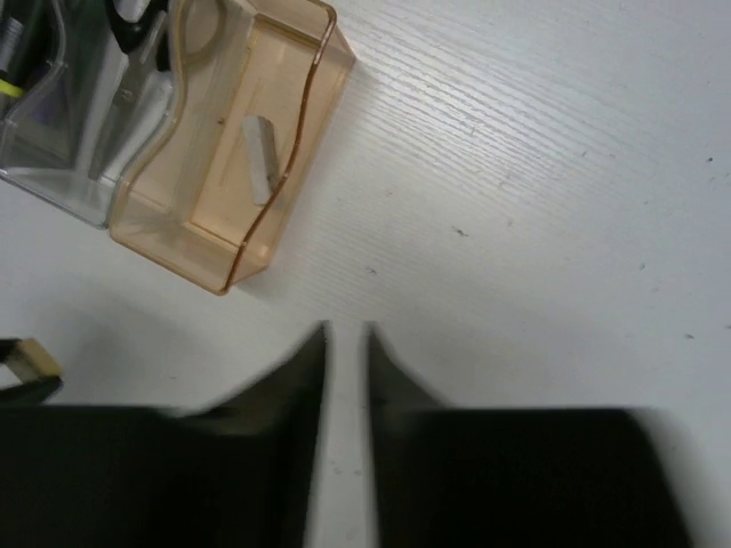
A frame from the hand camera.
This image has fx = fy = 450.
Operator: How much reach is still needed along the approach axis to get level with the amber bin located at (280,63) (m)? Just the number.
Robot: 0.205
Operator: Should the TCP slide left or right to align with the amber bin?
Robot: left
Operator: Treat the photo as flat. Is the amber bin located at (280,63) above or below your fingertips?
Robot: above
